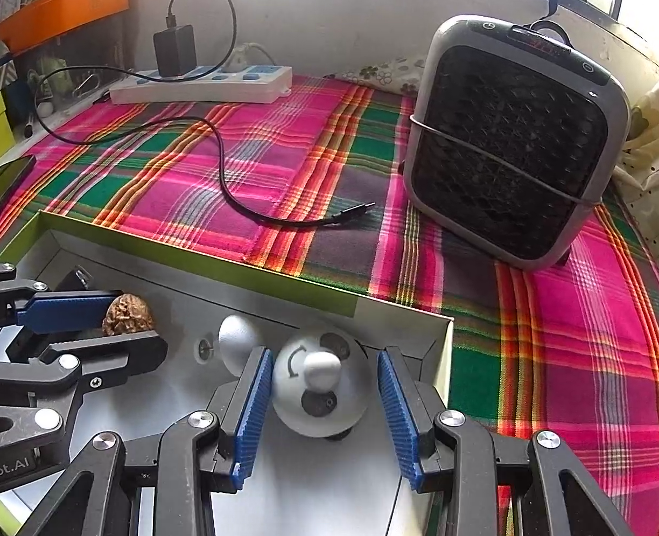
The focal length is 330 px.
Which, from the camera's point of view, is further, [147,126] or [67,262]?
[147,126]

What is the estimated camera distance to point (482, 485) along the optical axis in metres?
0.054

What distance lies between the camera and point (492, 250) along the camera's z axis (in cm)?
18.2

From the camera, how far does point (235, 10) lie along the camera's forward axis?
0.380 meters

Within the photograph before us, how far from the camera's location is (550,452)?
59 millimetres

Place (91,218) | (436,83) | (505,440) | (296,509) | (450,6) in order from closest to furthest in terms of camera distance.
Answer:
(505,440), (296,509), (436,83), (91,218), (450,6)

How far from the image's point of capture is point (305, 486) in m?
0.105

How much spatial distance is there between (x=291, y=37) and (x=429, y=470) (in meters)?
0.514

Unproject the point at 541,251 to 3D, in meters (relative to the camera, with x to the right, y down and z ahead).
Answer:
(0.118, -0.009, 0.158)

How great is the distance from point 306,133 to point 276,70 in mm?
131

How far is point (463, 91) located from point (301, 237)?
0.395 feet

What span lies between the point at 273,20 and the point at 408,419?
1.693 ft

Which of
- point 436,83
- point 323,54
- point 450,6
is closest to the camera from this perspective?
point 436,83

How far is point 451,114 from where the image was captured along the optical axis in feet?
0.501

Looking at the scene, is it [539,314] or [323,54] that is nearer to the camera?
[539,314]

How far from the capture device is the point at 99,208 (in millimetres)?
201

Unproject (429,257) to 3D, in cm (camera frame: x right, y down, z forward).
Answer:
(5.7, -0.6, 18.5)

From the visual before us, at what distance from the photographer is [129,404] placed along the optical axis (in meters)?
0.117

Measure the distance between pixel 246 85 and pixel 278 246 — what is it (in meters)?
0.234

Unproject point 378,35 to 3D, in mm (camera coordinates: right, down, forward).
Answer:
(69, -317, 368)

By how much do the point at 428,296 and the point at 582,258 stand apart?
5.95 inches

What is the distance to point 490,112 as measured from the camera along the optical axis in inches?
5.46

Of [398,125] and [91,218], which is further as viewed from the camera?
[398,125]
